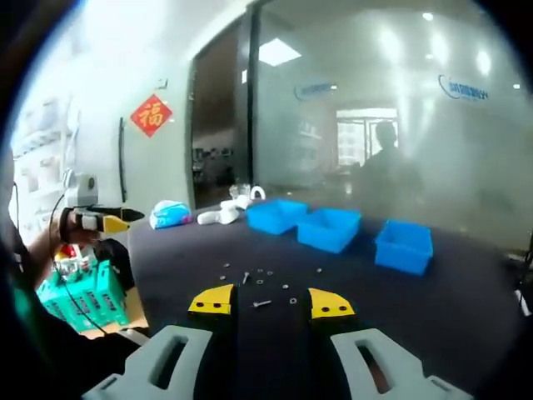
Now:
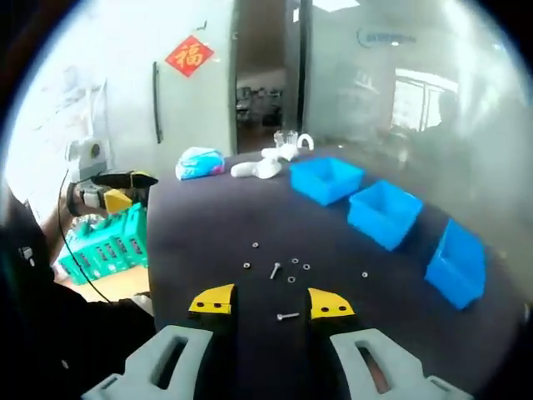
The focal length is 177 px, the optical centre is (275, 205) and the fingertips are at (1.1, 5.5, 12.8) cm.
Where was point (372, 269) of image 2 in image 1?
[324, 266]
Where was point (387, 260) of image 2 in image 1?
[337, 259]
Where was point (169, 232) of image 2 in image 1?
[152, 263]
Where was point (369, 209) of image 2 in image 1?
[314, 227]
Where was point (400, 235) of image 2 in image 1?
[345, 240]
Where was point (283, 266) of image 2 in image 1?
[251, 275]
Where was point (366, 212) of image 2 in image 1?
[312, 229]
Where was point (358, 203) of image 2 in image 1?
[304, 225]
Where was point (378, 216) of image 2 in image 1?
[323, 230]
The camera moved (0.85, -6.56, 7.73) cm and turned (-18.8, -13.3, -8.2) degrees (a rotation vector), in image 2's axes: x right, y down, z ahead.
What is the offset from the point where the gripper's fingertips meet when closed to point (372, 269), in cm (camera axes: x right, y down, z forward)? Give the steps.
Match in image 1: (324, 266)
Lens distortion: too large to triangulate
Depth ≈ 22.2 cm
Right of the camera ≈ 14.4 cm
Down from the camera ≈ 9.5 cm
From the fingertips = (right, down, depth) - fingertips = (14.4, 9.5, 22.2) - (1.1, 5.5, 12.8) = (13.3, 4.0, 9.4) cm
Between the fingers? no
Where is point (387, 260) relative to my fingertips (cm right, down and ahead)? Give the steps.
Match in image 1: (337, 259)
Lens distortion: too large to triangulate
Depth ≈ 23.4 cm
Right of the camera ≈ 18.1 cm
Down from the camera ≈ 8.8 cm
From the fingertips = (right, down, depth) - fingertips = (18.1, 8.8, 23.4) - (1.1, 5.5, 12.8) = (17.0, 3.3, 10.6) cm
Between the fingers? no
